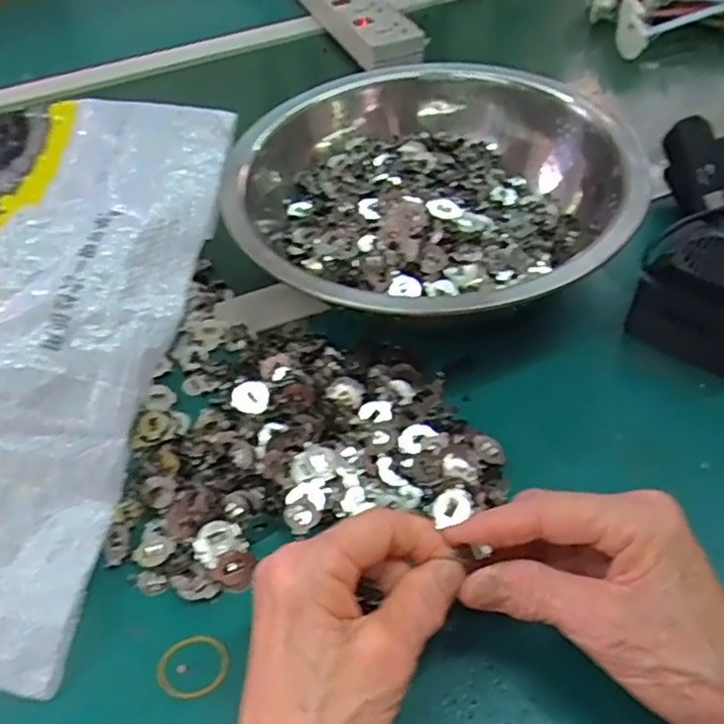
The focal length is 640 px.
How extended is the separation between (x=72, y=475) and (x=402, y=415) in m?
0.174

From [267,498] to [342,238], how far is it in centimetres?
16.8

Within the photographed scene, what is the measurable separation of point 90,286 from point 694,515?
32.2cm

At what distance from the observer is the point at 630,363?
15.21 inches

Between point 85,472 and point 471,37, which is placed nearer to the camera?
point 85,472

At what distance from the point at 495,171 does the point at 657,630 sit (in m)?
0.361

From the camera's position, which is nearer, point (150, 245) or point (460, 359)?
point (150, 245)

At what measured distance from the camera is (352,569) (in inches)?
9.49

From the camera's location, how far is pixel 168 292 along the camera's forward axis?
0.321m

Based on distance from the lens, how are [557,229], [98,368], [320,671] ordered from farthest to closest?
[557,229] → [98,368] → [320,671]

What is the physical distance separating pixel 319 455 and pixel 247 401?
6.1 centimetres

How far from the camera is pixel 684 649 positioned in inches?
8.72

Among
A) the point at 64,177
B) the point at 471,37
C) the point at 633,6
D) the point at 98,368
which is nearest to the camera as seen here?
the point at 98,368

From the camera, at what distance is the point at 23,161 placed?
38.5cm

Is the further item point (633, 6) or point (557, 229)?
point (633, 6)

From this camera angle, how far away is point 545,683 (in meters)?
0.276

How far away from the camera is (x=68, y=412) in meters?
0.301

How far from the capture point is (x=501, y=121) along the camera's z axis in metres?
0.444

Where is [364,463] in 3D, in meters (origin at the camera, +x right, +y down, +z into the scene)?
(0.001, 0.053, 0.337)

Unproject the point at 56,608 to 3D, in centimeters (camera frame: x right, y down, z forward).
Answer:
(-13.5, 10.9, 28.4)

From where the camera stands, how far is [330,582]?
23.1 cm

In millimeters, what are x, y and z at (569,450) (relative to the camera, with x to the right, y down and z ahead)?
(120, 51, 371)

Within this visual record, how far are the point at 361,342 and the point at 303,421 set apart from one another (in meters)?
0.089
